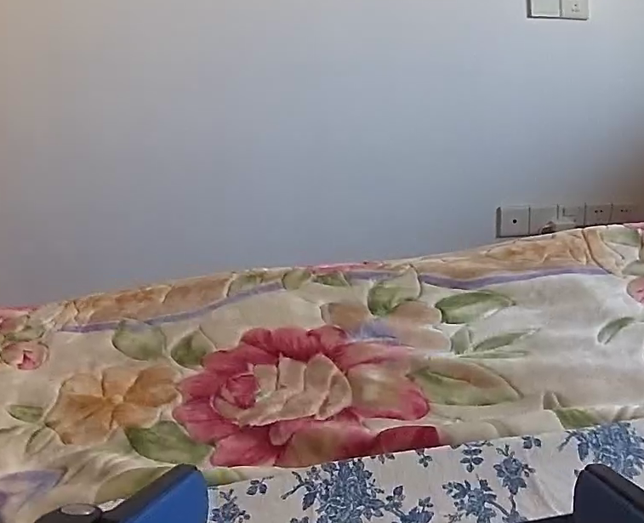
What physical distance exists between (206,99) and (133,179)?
276mm

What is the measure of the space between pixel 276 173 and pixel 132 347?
900 millimetres

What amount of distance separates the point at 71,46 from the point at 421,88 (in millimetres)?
891

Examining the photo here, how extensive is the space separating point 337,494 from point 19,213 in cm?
144.2

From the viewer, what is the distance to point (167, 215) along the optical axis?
161.7 centimetres

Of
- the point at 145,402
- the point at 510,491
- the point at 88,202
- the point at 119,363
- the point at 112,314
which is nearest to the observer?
the point at 510,491

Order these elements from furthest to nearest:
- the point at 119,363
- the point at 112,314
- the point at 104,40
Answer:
1. the point at 104,40
2. the point at 112,314
3. the point at 119,363

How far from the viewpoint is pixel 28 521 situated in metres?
0.467

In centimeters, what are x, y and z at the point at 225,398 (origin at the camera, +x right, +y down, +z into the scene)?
(-10.3, 14.1, 64.9)

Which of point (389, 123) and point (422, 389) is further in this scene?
point (389, 123)

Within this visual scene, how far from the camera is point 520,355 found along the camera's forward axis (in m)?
0.664

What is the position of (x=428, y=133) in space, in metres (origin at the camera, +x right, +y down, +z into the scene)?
(0.264, -0.329, 1.574)

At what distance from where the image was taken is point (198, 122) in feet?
5.050

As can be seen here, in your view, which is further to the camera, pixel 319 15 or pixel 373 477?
pixel 319 15

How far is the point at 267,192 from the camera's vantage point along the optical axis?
161.2 centimetres

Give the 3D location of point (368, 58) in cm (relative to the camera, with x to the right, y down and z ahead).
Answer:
(10.6, -50.2, 150.6)

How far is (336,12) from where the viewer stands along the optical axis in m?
1.463

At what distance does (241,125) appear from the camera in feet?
5.083

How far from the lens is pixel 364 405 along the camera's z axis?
0.611 metres

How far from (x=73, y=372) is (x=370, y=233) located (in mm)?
1052

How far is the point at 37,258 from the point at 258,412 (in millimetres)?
1260

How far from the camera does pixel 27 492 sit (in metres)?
0.510

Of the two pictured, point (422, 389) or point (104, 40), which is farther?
point (104, 40)
